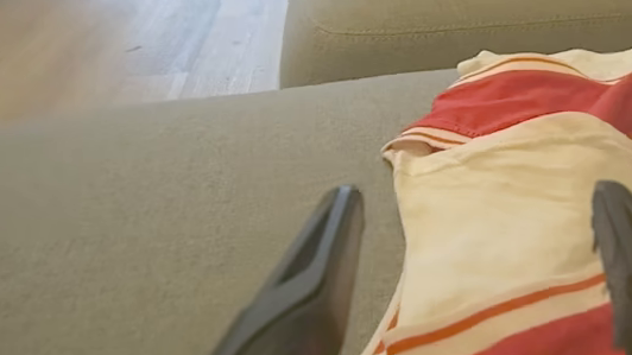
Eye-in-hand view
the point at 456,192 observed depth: 0.254 m
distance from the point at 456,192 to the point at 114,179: 0.187 m
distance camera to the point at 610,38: 0.541 m
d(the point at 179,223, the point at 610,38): 0.463 m
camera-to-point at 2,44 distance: 1.564 m
